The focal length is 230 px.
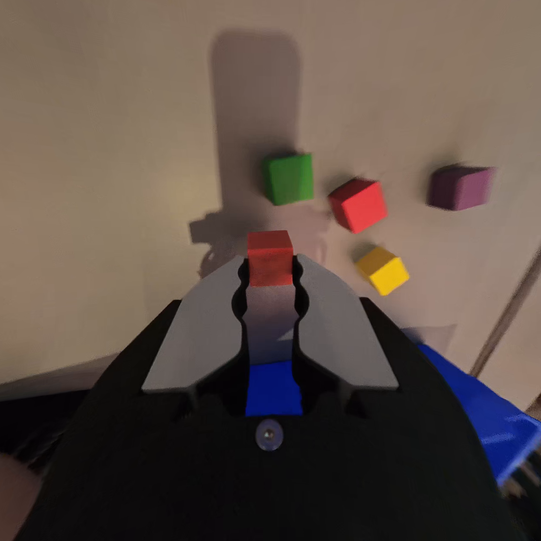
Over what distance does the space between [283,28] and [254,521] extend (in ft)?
0.63

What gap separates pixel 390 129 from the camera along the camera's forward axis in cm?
15.7

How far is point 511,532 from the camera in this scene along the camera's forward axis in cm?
4.0

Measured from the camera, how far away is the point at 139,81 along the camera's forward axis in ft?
0.40

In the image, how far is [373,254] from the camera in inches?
7.55

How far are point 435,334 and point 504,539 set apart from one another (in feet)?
0.88

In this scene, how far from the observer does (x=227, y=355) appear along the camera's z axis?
0.07m

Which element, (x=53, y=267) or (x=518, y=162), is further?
(x=518, y=162)

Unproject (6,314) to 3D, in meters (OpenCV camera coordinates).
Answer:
(-0.180, 0.031, 0.161)

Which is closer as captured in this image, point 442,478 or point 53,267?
point 442,478

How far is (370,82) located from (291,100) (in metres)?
0.05

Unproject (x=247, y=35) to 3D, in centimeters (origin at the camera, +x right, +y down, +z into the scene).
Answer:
(-1.2, -12.2, 12.3)

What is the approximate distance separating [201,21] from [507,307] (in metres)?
0.38

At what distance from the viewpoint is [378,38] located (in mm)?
134

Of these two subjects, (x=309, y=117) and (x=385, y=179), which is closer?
(x=309, y=117)

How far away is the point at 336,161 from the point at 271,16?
8.2 centimetres

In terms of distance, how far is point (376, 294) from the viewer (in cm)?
21.9

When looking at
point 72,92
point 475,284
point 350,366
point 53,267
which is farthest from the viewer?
point 475,284

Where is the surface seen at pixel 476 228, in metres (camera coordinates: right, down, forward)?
(0.186, -0.037, 0.208)

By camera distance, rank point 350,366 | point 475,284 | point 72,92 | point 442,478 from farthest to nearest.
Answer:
point 475,284, point 72,92, point 350,366, point 442,478

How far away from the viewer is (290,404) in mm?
183

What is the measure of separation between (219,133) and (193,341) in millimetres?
122

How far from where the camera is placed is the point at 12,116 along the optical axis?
12.0cm
